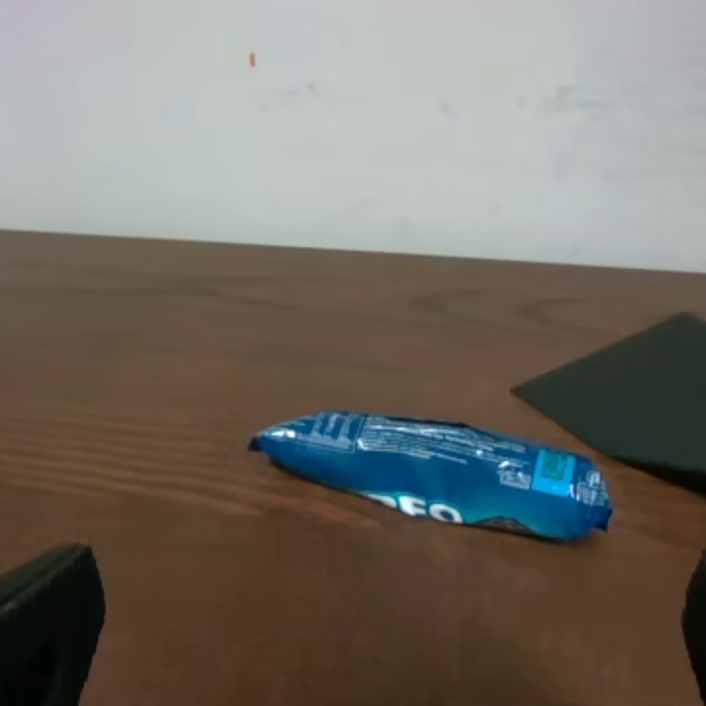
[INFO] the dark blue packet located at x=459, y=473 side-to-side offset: Right 4 centimetres.
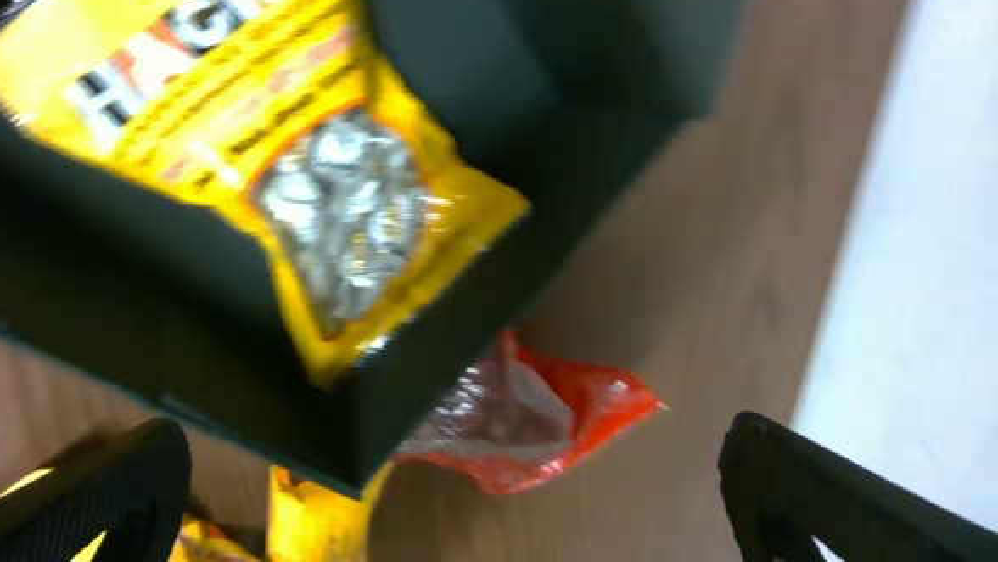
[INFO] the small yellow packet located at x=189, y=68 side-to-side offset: Left 8 centimetres.
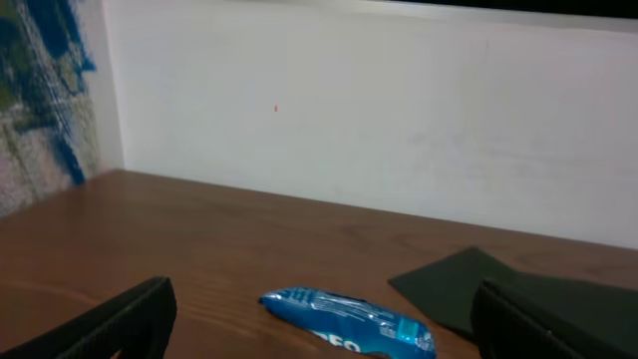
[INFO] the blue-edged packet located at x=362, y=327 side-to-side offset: Right 4 centimetres.
